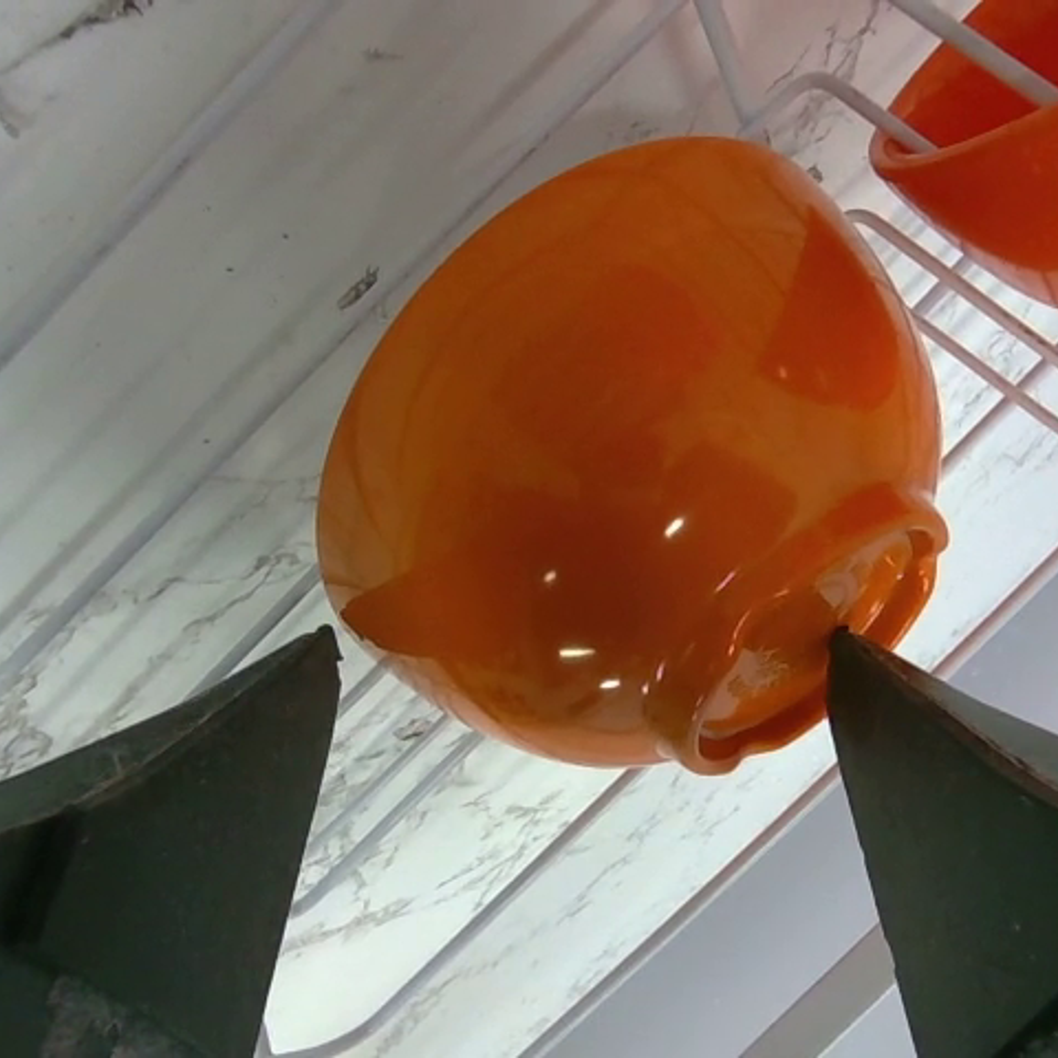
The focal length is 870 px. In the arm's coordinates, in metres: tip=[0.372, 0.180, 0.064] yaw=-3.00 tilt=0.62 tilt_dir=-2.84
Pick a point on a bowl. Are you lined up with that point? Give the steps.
Bowl: at (633, 452)
Where the gripper would land if lowered straight down: (578, 651)
Gap right in the image ≈ 0.001 m
Gap up in the image ≈ 0.050 m
Image right, in the arm's axes = (cos(yaw), sin(yaw)) = (cos(-3.00), sin(-3.00)) = (-0.990, -0.141)
Image up, in the arm's axes = (-sin(yaw), cos(yaw)) = (0.141, -0.990)
Move = gap right * image right + gap up * image up = 0.001 * (-0.990, -0.141) + 0.050 * (0.141, -0.990) = (0.006, -0.050) m
Target = tip + move = (0.372, 0.180) + (0.006, -0.050) = (0.378, 0.130) m
Distance to move = sqrt(0.006^2 + (-0.050)^2) = 0.050 m
Lined up (within 0.02 m)? 0.050 >= 0.02, so no
